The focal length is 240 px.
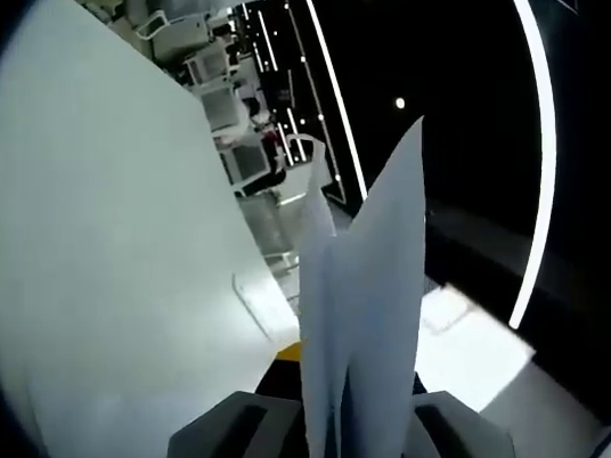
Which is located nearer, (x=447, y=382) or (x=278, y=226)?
(x=278, y=226)

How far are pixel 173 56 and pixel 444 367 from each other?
5.158 m

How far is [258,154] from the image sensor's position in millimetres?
2288

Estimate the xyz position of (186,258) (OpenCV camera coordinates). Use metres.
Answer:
(-0.155, 0.037, 0.283)

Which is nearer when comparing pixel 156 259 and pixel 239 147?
pixel 156 259

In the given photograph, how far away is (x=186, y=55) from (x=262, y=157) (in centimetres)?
215.9

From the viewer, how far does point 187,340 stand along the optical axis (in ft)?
0.636

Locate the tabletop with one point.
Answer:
(96, 292)

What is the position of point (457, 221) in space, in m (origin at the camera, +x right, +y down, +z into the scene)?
(1.915, -0.090, 2.607)

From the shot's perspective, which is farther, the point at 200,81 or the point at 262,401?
the point at 200,81

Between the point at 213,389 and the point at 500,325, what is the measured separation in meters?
3.200

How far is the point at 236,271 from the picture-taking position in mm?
505

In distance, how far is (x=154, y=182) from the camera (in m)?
0.255

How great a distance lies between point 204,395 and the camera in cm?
16.2

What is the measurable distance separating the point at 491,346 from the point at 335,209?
16.838 feet

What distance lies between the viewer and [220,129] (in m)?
1.904

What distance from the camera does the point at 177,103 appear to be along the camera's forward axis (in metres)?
0.447

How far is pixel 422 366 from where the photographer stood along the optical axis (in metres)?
2.150
